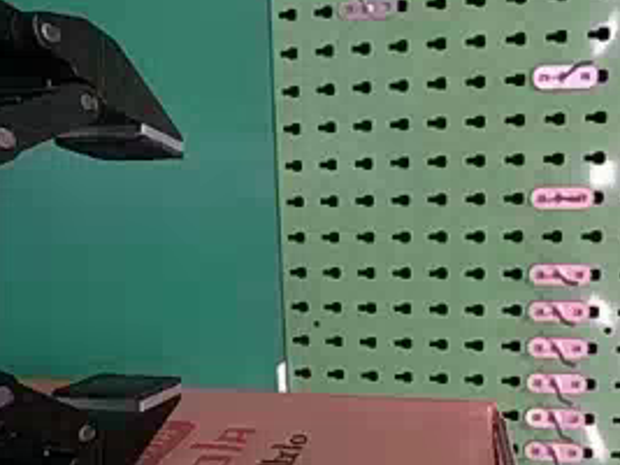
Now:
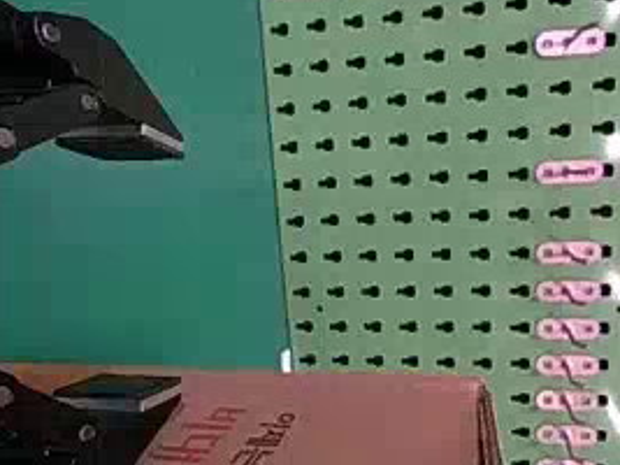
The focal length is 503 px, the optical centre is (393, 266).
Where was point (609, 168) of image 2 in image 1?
[599, 196]
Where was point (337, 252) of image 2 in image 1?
[337, 268]
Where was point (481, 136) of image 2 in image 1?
[479, 161]
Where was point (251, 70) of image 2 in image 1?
[261, 91]
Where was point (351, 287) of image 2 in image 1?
[349, 303]
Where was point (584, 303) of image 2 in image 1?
[573, 324]
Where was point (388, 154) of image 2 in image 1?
[390, 176]
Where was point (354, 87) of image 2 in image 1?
[359, 110]
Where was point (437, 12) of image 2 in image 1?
[441, 43]
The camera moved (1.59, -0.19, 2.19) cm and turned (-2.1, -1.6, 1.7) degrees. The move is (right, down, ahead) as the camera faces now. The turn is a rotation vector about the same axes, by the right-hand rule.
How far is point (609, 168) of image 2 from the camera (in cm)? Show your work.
Same point in image 1: (599, 196)
Lens distortion: small
Without the rotation = (599, 196) rotated by (2.1, 1.6, -1.7) degrees = (614, 170)
Disparity in x = 614 − 609 = 5 px, too small to triangulate
Estimated depth ≈ 60.6 cm
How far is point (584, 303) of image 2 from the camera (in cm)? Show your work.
Same point in image 1: (573, 324)
Lens distortion: small
Without the rotation = (573, 324) rotated by (2.1, 1.6, -1.7) degrees = (590, 300)
Disparity in x = 590 − 584 = 6 px, too small to triangulate
Estimated depth ≈ 64.5 cm
